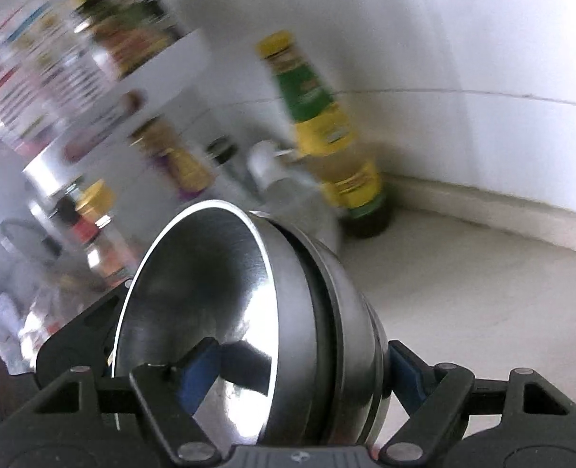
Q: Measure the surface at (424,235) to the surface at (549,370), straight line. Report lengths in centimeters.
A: 22.6
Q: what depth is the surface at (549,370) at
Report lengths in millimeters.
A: 236
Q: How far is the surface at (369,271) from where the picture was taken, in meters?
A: 0.417
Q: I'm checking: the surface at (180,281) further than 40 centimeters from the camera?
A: No
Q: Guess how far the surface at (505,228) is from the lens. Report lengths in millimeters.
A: 344
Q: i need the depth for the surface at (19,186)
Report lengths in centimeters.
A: 58.8
